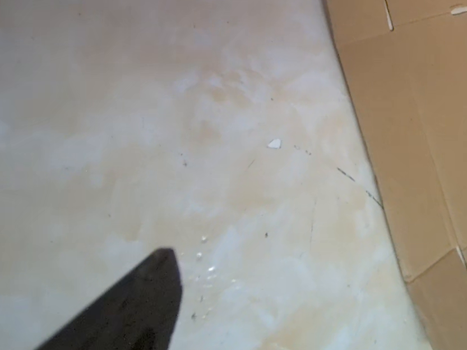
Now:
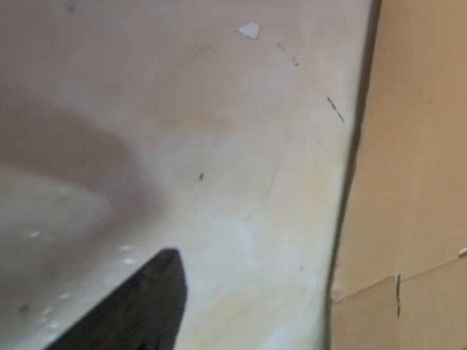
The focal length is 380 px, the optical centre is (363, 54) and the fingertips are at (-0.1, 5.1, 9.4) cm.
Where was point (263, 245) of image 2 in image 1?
[316, 271]
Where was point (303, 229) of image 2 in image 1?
[342, 257]
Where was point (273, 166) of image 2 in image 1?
[310, 220]
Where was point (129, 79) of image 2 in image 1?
[217, 190]
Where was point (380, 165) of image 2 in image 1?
[402, 185]
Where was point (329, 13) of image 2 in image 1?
[323, 116]
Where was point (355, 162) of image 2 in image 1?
[380, 193]
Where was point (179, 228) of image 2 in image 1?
[260, 267]
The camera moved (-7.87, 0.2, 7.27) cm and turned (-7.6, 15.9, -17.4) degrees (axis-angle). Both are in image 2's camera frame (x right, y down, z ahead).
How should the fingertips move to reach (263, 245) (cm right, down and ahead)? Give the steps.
Match in image 1: (316, 271)
Lens distortion: small
Without the rotation = (316, 271) rotated by (7.6, -15.9, 17.4) degrees = (151, 186)
Disparity in x = 151 - 263 = -112 px
Pixels from centre = 151 - 363 = -212 px
Depth = (focal length * move right - pixels from centre * move ahead) / disparity = (380 * (-7.87) - (-212) * 7.27) / (-112) = (-2990.6 - (-1541.24)) / (-112) = -1449.36 / (-112) = 12.9 cm
Right of the camera: about -3.4 cm
Down from the camera: about 6.1 cm
Offset = (right, down, depth) - fingertips = (-3.4, 6.1, 12.9) - (-0.1, 5.1, 9.4) = (-3.3, 1.0, 3.5) cm
Between the fingers? no
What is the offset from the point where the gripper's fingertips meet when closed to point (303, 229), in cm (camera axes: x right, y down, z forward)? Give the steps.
Match in image 1: (342, 257)
Lens distortion: small
Without the rotation = (342, 257) rotated by (7.6, -15.9, 17.4) degrees = (183, 178)
Disparity in x = 183 - 303 = -120 px
Pixels from centre = 183 - 363 = -180 px
Depth = (focal length * move right - pixels from centre * move ahead) / disparity = (380 * (-7.87) - (-180) * 7.27) / (-120) = (-2990.6 - (-1308.6)) / (-120) = -1682 / (-120) = 14.0 cm
Right of the camera: about -2.2 cm
Down from the camera: about 6.0 cm
Offset = (right, down, depth) - fingertips = (-2.2, 6.0, 14.0) - (-0.1, 5.1, 9.4) = (-2.1, 0.9, 4.6) cm
Between the fingers? no
